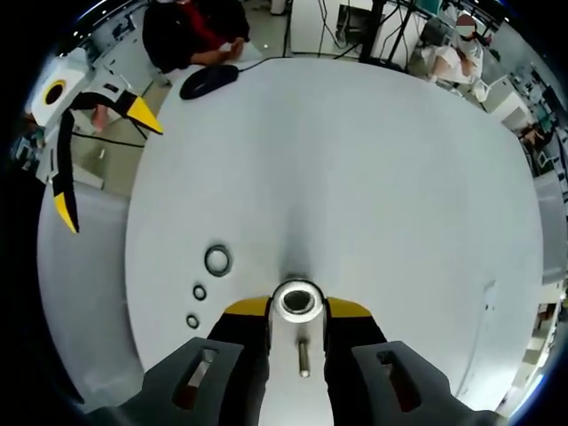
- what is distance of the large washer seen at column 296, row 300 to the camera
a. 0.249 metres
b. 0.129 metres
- b.
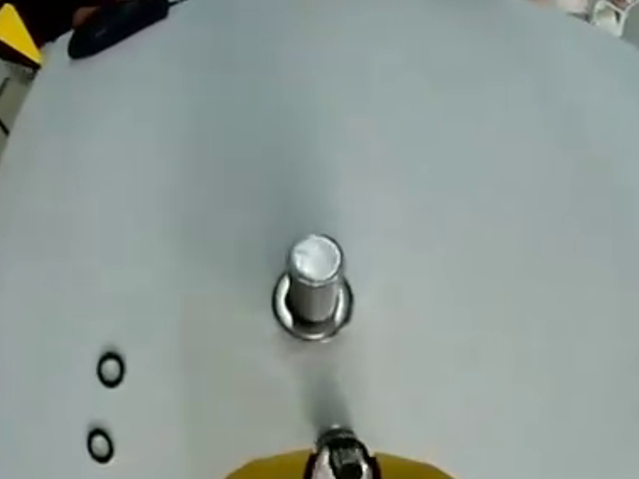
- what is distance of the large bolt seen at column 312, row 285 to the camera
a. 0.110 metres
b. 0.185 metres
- a.
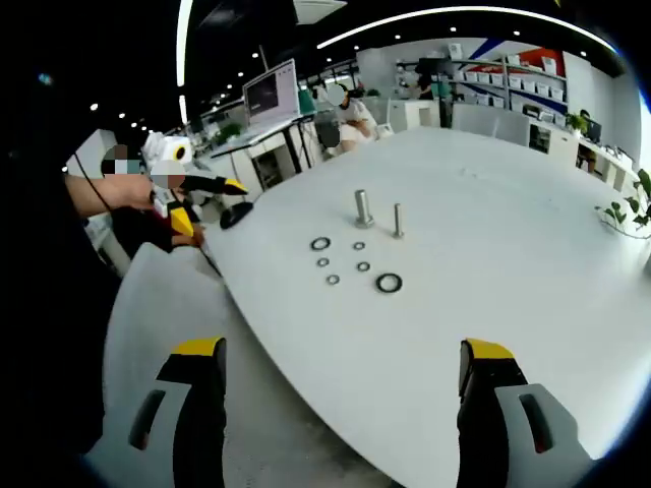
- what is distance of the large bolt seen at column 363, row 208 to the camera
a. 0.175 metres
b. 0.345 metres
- b.
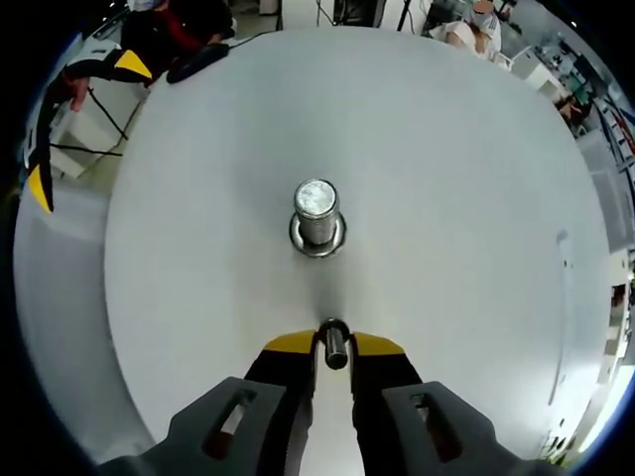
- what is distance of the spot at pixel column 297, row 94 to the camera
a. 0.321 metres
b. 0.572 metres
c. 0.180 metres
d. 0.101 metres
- c.
